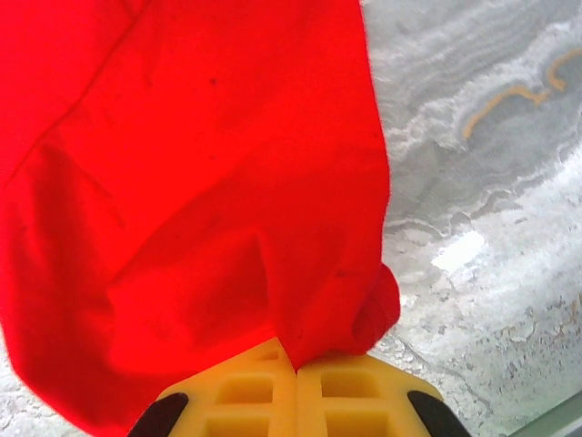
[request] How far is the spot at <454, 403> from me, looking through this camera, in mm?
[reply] It's 142 mm away.
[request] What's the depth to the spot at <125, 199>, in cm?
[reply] I'd estimate 13.8 cm.
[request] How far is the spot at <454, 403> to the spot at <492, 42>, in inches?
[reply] It comes to 5.4 in.
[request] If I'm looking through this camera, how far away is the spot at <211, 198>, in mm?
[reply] Close to 134 mm.
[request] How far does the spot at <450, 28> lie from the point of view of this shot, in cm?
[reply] It's 12.3 cm away.
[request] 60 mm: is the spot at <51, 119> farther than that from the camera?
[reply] Yes.
